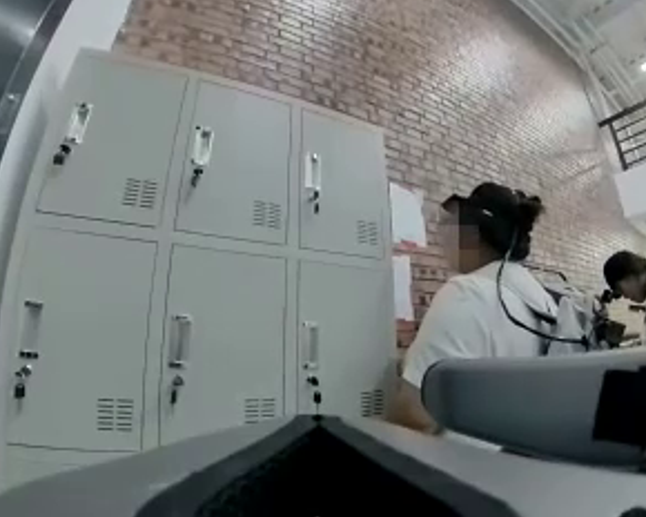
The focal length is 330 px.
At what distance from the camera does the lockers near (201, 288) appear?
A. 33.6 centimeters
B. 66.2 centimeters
B
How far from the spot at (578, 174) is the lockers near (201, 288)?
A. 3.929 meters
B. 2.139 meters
A
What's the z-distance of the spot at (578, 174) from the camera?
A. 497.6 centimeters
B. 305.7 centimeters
B
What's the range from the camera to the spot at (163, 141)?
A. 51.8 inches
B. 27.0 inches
B
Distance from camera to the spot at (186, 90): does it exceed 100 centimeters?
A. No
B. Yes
A
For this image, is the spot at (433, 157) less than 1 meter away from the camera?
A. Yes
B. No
B
